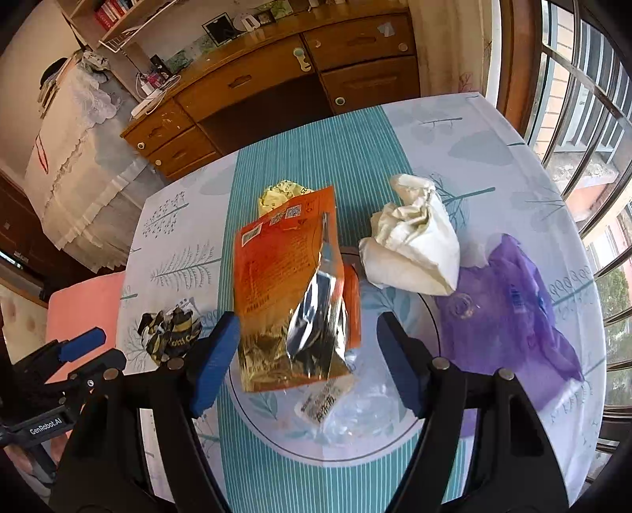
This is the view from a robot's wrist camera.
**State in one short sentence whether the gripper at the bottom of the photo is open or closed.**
The gripper is open.

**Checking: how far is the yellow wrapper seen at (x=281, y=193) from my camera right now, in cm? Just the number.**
22.4

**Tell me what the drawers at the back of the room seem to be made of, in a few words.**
Brown wood

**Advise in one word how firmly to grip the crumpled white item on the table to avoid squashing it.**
Gently

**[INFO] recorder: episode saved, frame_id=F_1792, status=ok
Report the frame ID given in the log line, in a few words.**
F_1792

